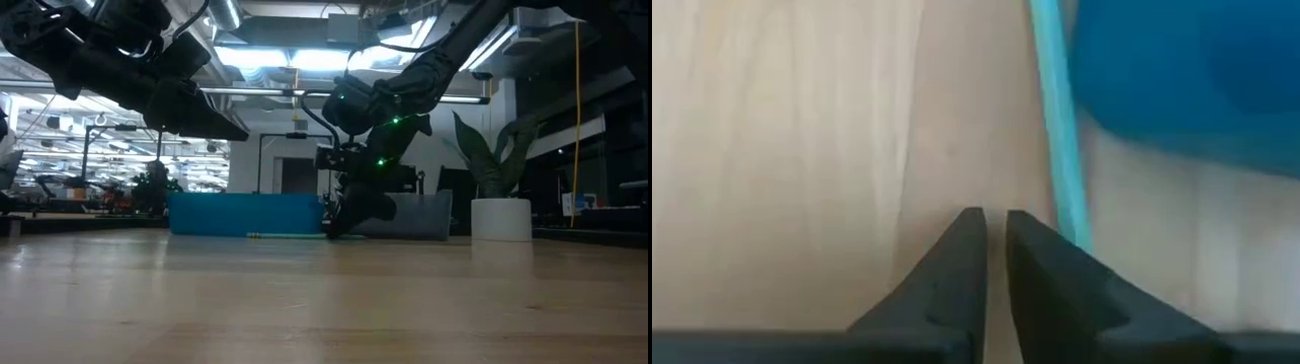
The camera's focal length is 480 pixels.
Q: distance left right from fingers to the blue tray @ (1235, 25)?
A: 36 millimetres right
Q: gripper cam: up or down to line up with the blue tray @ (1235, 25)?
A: Up
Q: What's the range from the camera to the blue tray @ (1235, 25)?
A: ~74 millimetres
